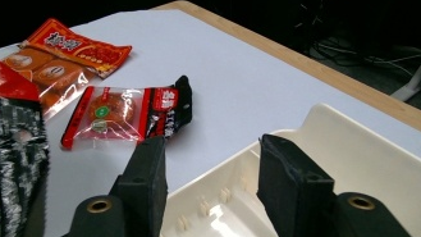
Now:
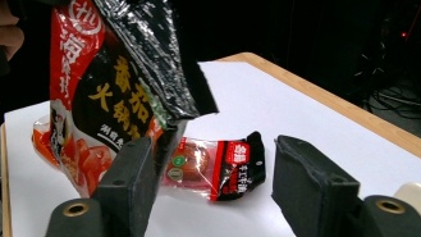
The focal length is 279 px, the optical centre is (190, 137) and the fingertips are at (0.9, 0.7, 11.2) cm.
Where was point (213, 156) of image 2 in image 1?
[139, 104]
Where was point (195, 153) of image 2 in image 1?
[119, 102]
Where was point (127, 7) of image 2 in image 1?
out of view
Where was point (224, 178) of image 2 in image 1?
[151, 125]
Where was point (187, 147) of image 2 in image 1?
[111, 97]
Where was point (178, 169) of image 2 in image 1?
[101, 120]
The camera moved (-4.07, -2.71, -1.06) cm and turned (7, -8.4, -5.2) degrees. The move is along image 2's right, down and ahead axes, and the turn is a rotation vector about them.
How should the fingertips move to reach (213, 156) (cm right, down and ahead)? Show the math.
Same point in image 1: (139, 104)
Lens distortion: small
Without the rotation = (139, 104) rotated by (-7, 8.4, 5.2) degrees = (182, 136)
Parallax in x = 182 - 213 = -31 px
Pixels from centre = 182 - 190 = -8 px
Depth = (focal length * move right - pixels from centre * move ahead) / parallax = (279 * (-4.07) - (-8) * (-1.06)) / (-31) = (-1135.53 - 8.48) / (-31) = -1144.01 / (-31) = 36.9 cm
Right of the camera = (x - centre x) * depth / focal length = (213 - 190) * 36.9 / 279 = 3.0 cm
Down from the camera = (y - centre y) * depth / focal length = (156 - 137) * 36.9 / 279 = 2.5 cm
Offset = (right, down, depth) - fingertips = (3.0, 2.5, 36.9) - (0.9, 0.7, 11.2) = (2.1, 1.8, 25.7) cm
Would closing now pinch that exact spot? no
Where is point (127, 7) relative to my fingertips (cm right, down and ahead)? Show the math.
Same point in image 1: out of view, so can't triangulate
Depth by eye ~ 15.5 cm
Right of the camera = (x - centre x) * depth / focal length = (127 - 190) * 15.5 / 279 = -3.5 cm
Down from the camera = (y - centre y) * depth / focal length = (7 - 137) * 15.5 / 279 = -7.2 cm
Offset = (right, down, depth) - fingertips = (-3.5, -7.2, 15.5) - (0.9, 0.7, 11.2) = (-4.4, -7.9, 4.3) cm
Would closing now pinch that exact spot? no
